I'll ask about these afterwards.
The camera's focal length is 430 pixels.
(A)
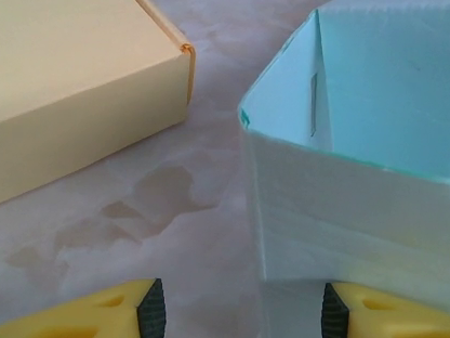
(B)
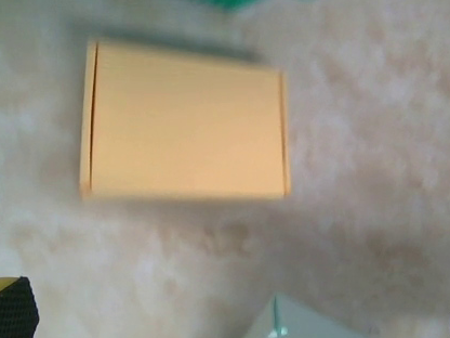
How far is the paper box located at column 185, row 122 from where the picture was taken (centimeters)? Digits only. 30.3
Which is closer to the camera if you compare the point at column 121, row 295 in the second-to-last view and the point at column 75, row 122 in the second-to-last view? point at column 121, row 295 in the second-to-last view
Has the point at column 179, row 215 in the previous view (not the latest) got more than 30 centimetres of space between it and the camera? no
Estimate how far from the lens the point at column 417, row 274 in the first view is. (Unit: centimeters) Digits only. 7.8
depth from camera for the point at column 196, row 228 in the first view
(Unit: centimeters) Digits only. 17.2
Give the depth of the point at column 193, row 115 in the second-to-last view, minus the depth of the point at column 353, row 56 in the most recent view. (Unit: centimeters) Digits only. -22.3
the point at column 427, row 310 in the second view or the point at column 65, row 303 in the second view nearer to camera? point at column 65, row 303 in the second view
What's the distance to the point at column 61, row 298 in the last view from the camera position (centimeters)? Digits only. 29.5
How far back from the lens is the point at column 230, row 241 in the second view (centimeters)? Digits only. 34.6
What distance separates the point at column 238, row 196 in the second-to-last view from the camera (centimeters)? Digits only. 18.4
